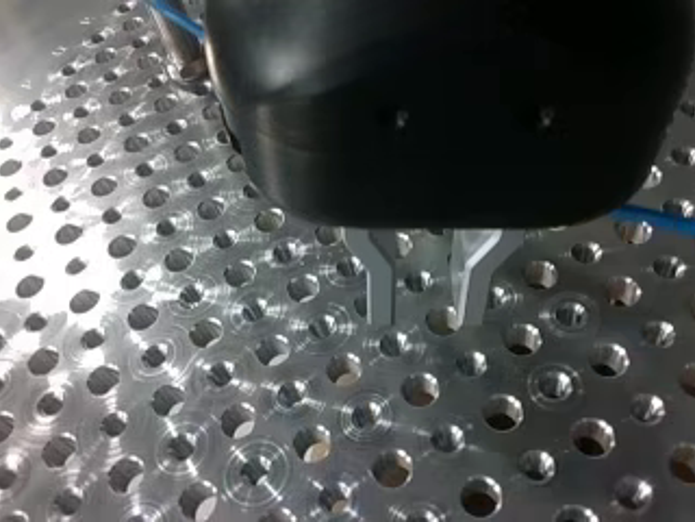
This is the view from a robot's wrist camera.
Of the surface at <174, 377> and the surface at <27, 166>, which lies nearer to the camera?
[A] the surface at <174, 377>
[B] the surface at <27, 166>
[A]
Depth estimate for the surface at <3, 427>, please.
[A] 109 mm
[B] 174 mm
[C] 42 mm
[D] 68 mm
[B]
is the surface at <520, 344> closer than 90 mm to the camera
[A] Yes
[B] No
[B]
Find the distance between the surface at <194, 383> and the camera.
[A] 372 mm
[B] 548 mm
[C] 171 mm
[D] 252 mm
[C]
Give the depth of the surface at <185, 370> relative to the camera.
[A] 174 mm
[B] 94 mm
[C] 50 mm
[A]
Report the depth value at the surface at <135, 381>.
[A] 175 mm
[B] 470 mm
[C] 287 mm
[A]
